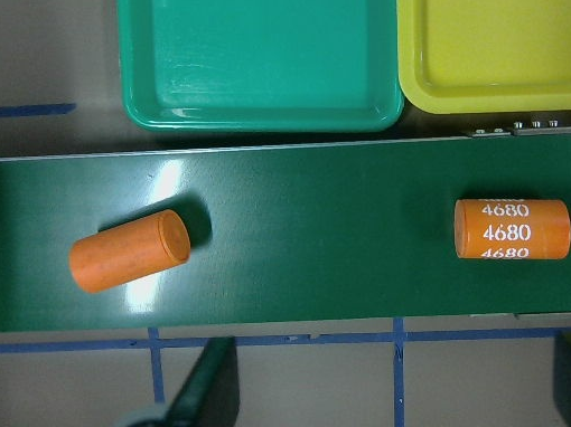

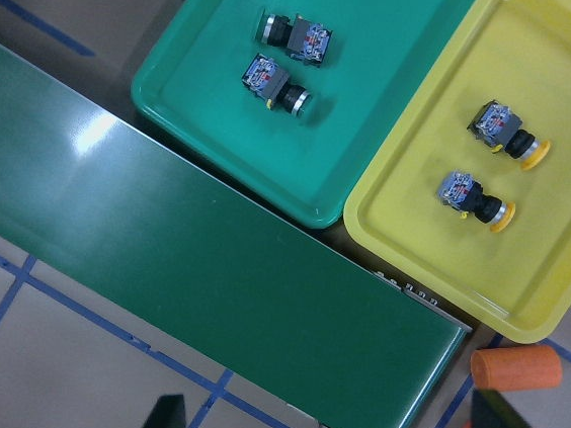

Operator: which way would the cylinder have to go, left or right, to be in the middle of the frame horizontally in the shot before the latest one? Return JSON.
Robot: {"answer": "right"}
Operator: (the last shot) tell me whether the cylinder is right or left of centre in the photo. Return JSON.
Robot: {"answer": "right"}
